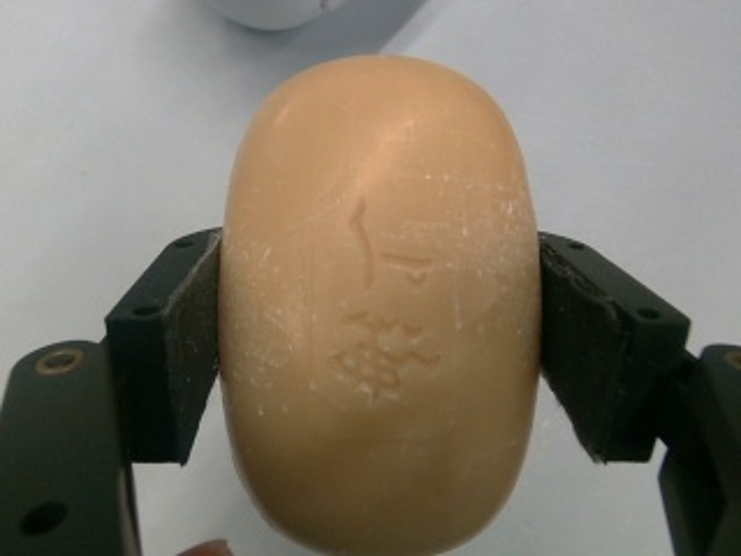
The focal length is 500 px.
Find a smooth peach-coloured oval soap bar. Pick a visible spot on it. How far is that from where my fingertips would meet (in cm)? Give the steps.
Where the fingertips would meet: pixel (365, 256), depth ~ 10.8 cm
Smooth peach-coloured oval soap bar: pixel (380, 279), depth ~ 7.8 cm
Forward = object depth - fingertip depth = 7.8 - 10.8 = -3.0 cm
Right of the fingertips ~ 0.1 cm
Down from the fingertips ~ 0.5 cm
Distance = sqrt(forward**2 + right**2 + down**2) = sqrt((-3.0)**2 + 0.1**2 + 0.5**2) = 3.0 cm
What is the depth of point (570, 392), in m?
0.088
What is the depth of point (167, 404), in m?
0.075
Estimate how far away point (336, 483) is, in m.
0.080
